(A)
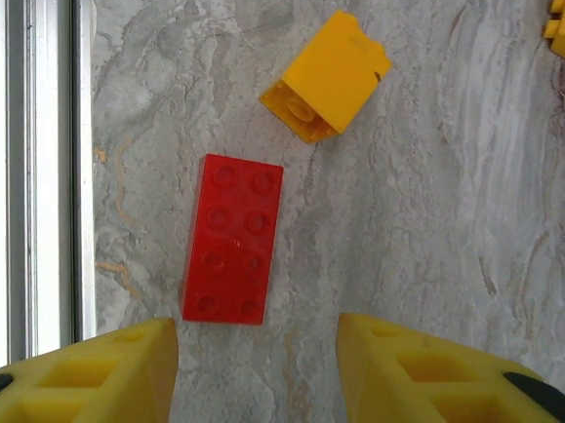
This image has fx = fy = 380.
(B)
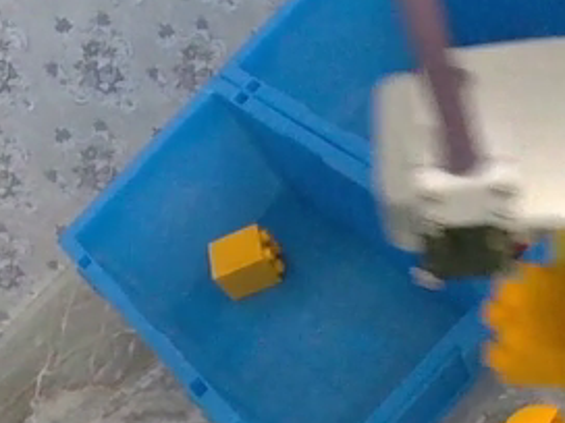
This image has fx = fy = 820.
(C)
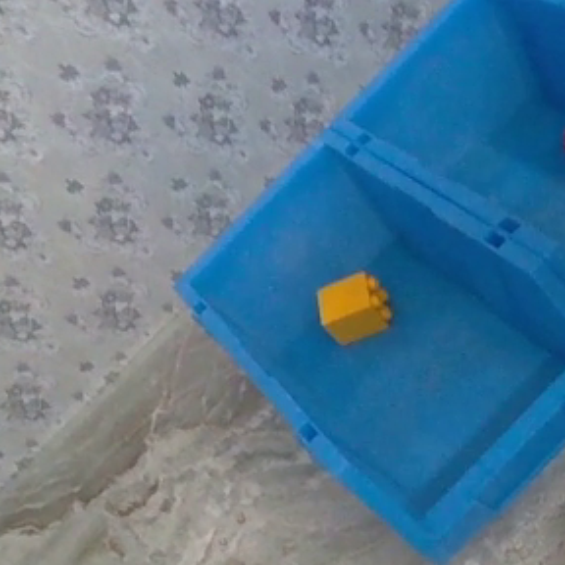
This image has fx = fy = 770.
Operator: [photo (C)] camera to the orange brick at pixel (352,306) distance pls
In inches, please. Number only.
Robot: 21.2
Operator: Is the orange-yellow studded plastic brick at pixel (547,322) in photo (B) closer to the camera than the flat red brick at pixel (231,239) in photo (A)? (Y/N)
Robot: N
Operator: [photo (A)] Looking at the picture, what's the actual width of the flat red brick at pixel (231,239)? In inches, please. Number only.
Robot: 1.3
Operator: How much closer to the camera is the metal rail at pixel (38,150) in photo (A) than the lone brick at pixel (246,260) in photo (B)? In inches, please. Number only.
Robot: 15.9
